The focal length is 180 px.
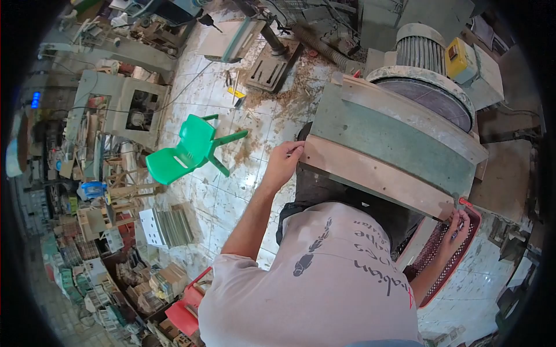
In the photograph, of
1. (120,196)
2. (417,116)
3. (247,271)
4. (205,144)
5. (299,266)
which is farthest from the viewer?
(120,196)

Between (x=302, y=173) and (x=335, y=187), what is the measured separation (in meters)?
0.120

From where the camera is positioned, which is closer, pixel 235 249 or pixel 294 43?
pixel 235 249

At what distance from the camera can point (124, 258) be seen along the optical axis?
6.222 ft

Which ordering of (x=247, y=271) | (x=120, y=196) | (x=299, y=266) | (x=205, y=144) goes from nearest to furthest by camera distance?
1. (x=299, y=266)
2. (x=247, y=271)
3. (x=205, y=144)
4. (x=120, y=196)

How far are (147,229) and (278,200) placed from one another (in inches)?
46.84

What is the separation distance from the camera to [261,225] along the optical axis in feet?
1.228

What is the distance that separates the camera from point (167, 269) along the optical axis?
1585 millimetres

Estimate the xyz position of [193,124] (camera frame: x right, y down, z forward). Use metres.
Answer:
(-0.519, -0.323, 0.964)

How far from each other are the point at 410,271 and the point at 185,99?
7.504 feet

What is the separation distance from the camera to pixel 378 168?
0.366 m

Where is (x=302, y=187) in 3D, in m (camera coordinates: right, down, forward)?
(0.077, 0.032, 0.591)

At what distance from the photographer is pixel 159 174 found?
2.594 ft

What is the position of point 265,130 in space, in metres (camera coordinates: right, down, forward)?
(-0.085, -0.305, 1.127)

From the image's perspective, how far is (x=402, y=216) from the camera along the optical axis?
1.583 ft

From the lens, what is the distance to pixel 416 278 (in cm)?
29.1

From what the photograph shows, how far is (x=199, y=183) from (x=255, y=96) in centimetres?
81.7

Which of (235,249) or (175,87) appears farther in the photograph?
(175,87)

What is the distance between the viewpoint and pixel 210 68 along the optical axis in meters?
1.257

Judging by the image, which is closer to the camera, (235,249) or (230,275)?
(230,275)

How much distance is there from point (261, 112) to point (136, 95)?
1533 millimetres

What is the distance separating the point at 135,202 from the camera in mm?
1747

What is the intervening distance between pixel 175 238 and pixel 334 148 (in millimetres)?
1418
